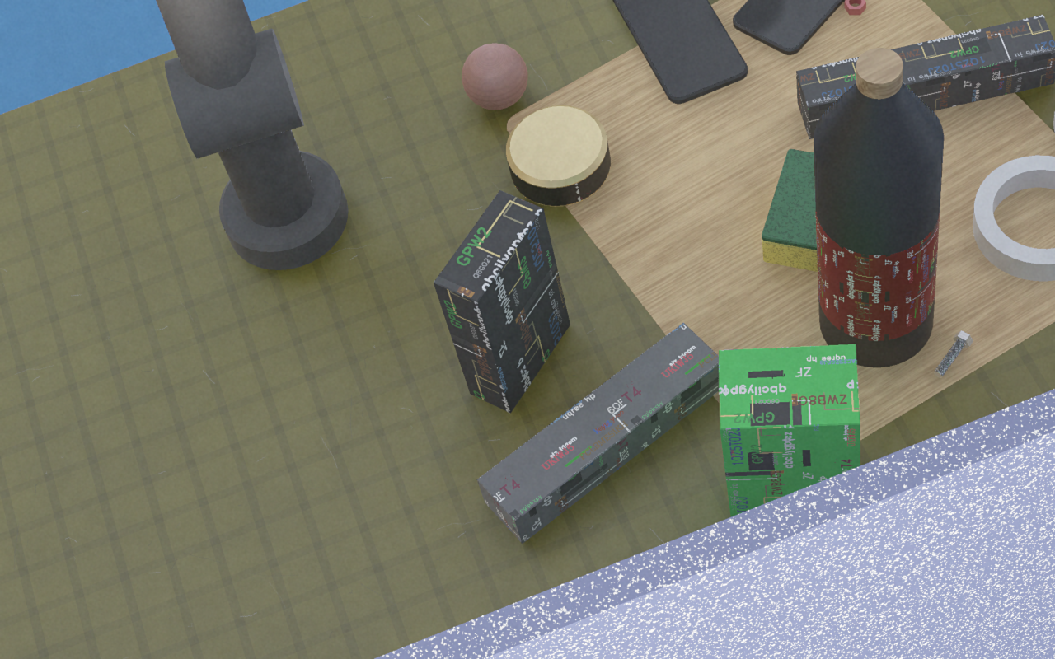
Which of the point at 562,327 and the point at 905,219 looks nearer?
the point at 905,219

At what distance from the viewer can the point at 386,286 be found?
1632 mm

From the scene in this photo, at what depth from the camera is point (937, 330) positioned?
1.536m

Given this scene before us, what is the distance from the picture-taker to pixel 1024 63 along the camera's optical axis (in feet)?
5.297

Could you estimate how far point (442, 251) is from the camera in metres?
1.643

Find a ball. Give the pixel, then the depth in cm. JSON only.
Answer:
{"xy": [494, 77], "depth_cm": 166.8}

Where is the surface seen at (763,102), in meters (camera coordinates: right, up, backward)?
(0.200, 0.192, -1.677)

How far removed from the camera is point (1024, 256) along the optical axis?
153.2cm

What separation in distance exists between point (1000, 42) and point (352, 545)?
66.5cm

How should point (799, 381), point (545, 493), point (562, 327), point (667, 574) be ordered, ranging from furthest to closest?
point (562, 327) > point (545, 493) > point (799, 381) > point (667, 574)

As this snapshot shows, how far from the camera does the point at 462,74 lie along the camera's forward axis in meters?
1.688

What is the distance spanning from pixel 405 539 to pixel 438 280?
8.33 inches

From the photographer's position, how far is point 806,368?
4.422 ft

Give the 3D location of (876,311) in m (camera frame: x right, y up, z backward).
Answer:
(0.257, 0.013, -1.458)

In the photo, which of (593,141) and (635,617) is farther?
(593,141)

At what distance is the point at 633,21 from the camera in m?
1.733

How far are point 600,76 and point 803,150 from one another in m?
0.194

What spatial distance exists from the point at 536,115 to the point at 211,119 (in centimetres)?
29.4

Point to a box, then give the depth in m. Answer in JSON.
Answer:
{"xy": [786, 419], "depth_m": 1.329}
